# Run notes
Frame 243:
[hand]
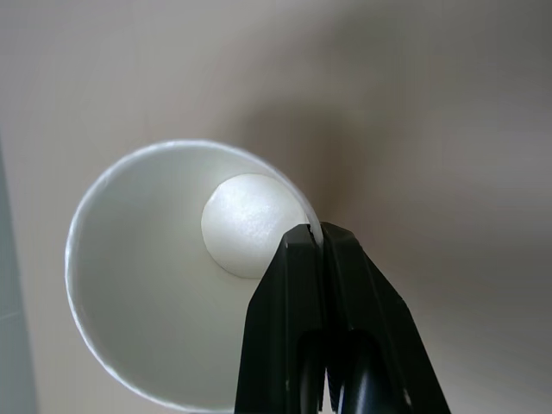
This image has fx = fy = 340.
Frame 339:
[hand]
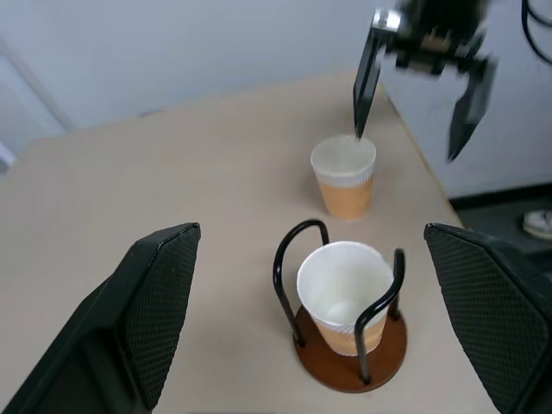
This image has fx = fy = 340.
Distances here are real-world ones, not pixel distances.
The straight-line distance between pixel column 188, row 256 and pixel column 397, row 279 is 6.1 inches.
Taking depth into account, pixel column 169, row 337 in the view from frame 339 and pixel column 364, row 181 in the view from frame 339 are 12.1 inches apart.
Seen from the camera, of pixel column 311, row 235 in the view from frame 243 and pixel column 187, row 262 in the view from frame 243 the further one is pixel column 187, row 262 in the view from frame 243.
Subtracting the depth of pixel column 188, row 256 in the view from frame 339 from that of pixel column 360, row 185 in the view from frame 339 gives 10.2 inches.
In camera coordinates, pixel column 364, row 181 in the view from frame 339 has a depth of 14.0 inches.
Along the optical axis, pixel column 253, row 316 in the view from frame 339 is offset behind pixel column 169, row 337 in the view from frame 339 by 10.7 inches.
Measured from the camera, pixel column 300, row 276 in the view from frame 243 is 2.7 inches away.
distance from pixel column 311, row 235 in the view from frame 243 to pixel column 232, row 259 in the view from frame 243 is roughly 2.9 inches
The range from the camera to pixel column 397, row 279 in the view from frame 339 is 8.3 inches.
